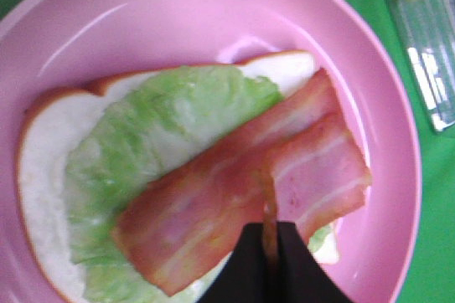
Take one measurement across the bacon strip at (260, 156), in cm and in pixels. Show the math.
Actual size ~ 11.8 cm
Endpoints: (134, 266), (334, 93)
Size in the image = sqrt((334 - 134)**2 + (266 - 93)**2) = 264 px
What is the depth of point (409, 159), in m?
0.22
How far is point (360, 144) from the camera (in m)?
0.23
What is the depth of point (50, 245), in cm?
14.8
